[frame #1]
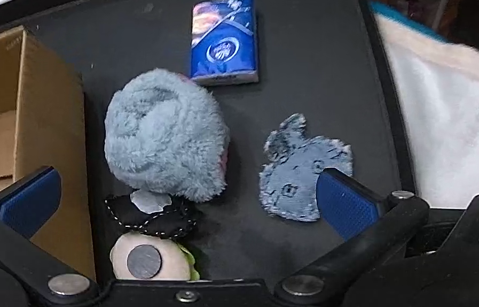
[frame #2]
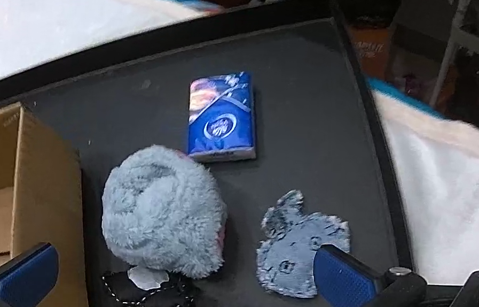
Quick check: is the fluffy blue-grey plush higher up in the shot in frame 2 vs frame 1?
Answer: no
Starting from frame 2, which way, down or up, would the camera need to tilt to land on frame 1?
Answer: down
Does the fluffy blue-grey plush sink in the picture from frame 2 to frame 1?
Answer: no
